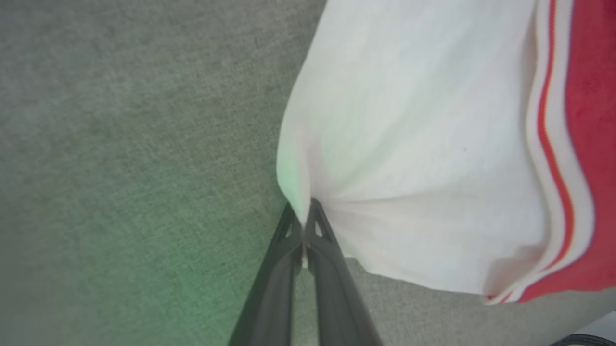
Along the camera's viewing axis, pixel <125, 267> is 3.4 inches out.
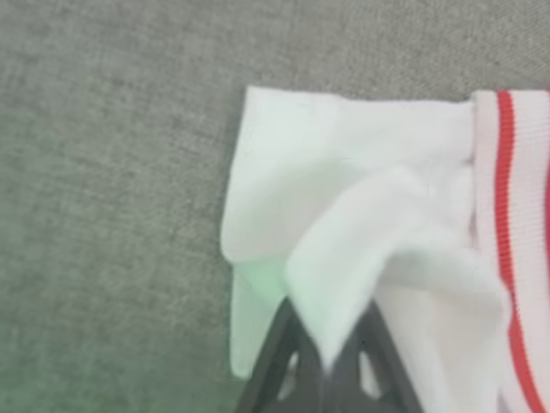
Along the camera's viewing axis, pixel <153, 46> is 4.7 inches out.
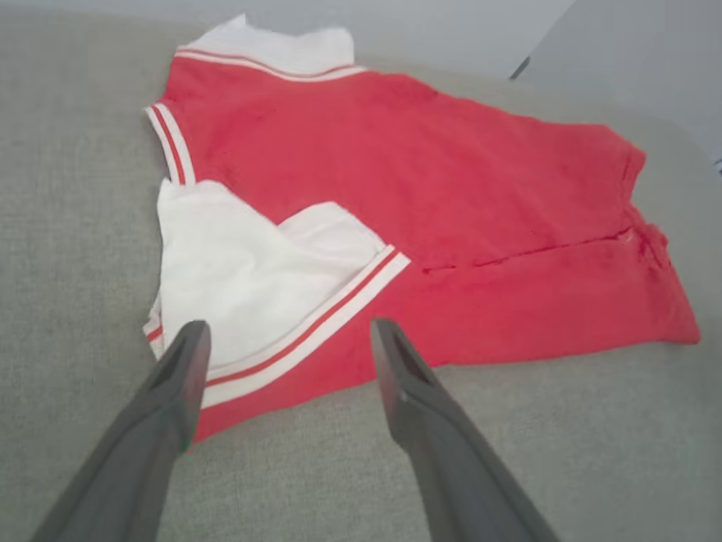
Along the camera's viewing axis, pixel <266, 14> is 20.1 inches out.
